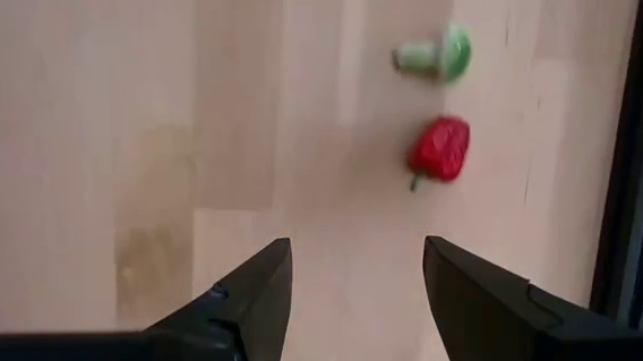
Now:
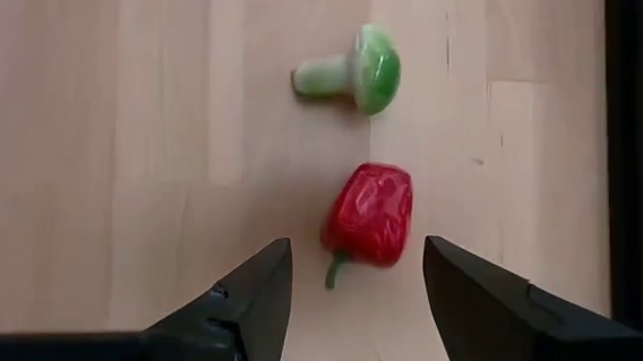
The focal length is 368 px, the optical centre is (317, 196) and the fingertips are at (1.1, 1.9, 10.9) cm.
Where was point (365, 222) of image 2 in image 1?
[438, 154]
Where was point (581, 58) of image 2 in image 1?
[610, 42]
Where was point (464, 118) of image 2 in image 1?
[513, 85]
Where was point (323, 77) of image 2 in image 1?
[418, 57]
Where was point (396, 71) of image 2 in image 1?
[468, 55]
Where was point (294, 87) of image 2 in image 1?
[396, 62]
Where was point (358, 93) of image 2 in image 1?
[441, 69]
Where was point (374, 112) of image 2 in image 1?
[450, 80]
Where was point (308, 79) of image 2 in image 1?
[407, 58]
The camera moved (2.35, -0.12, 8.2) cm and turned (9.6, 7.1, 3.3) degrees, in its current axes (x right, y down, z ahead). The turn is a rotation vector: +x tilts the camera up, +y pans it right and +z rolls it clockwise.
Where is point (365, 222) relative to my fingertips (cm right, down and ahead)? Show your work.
Match in image 1: (438, 154)
Lens distortion: small
Corrected for the turn = (438, 154) rotated by (-9.6, -7.1, -3.3) degrees = (388, 211)
Disparity in x = 388 - 365 = 23 px
Pixels from centre = 388 - 317 = 71 px
Depth = (focal length * move right - pixels from centre * move ahead) / disparity = (368 * 2.35 - 71 * 8.2) / 23 = (864.8 - 582.2) / 23 = 282.6 / 23 = 12.3 cm
Right of the camera = (x - centre x) * depth / focal length = (365 - 317) * 12.3 / 368 = 1.6 cm
Down from the camera = (y - centre y) * depth / focal length = (222 - 196) * 12.3 / 368 = 0.9 cm
From the fingertips = (right, down, depth) - fingertips = (1.6, 0.9, 12.3) - (1.1, 1.9, 10.9) = (0.5, -1.0, 1.4) cm
If I closed now, would that point be between the fingertips? no
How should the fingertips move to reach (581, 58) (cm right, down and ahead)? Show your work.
Match in image 1: (610, 42)
Lens distortion: small
Corrected for the turn = (610, 42) rotated by (-9.6, -7.1, -3.3) degrees = (523, 106)
Disparity in x = 523 - 581 = -58 px
Pixels from centre = 523 - 317 = 206 px
Depth = (focal length * move right - pixels from centre * move ahead) / disparity = (368 * 2.35 - 206 * 8.2) / (-58) = (864.8 - 1689.2) / (-58) = -824.4 / (-58) = 14.2 cm
Right of the camera = (x - centre x) * depth / focal length = (581 - 317) * 14.2 / 368 = 10.2 cm
Down from the camera = (y - centre y) * depth / focal length = (58 - 196) * 14.2 / 368 = -5.3 cm
From the fingertips = (right, down, depth) - fingertips = (10.2, -5.3, 14.2) - (1.1, 1.9, 10.9) = (9.1, -7.2, 3.3) cm
If I closed now, would that point be between the fingertips? no
